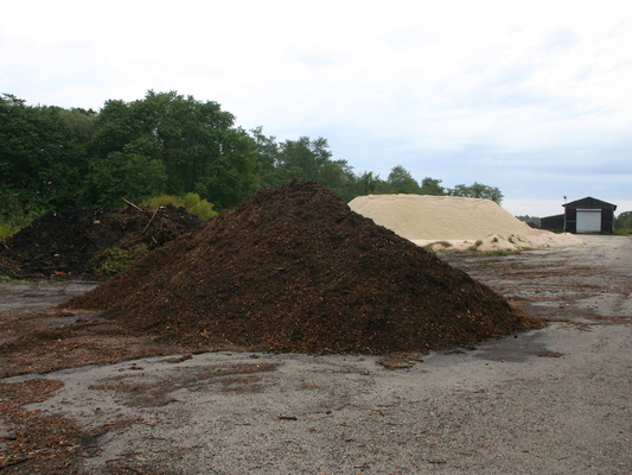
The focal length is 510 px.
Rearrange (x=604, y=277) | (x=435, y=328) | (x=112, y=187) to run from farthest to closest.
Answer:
(x=112, y=187), (x=604, y=277), (x=435, y=328)

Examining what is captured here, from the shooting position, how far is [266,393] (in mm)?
3886

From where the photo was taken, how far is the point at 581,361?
498 cm

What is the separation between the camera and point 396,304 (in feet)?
19.0

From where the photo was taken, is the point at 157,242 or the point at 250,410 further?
the point at 157,242

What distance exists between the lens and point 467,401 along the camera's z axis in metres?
3.76

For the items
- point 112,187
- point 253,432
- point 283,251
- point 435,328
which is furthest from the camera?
point 112,187

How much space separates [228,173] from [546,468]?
115 feet

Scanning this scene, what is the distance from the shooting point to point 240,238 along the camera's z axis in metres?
7.51

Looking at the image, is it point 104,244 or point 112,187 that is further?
point 112,187

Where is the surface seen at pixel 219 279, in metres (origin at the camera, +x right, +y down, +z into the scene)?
(-1.24, 0.54, 6.62)

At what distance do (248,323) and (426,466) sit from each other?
3389 mm

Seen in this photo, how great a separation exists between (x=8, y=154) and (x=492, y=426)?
3304 centimetres

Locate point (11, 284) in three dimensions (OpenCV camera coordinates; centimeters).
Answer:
(-723, 111, 1223)

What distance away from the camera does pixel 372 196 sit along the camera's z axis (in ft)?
139

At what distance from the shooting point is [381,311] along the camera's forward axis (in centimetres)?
566

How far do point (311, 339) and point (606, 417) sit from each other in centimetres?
280

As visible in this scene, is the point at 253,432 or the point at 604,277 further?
the point at 604,277

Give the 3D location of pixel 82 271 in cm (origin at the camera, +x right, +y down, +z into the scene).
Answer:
(-658, 95, 1451)

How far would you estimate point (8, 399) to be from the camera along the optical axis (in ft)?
12.2

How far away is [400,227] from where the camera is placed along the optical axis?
35.5m

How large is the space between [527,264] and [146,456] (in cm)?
1781

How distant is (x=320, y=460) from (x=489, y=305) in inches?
173
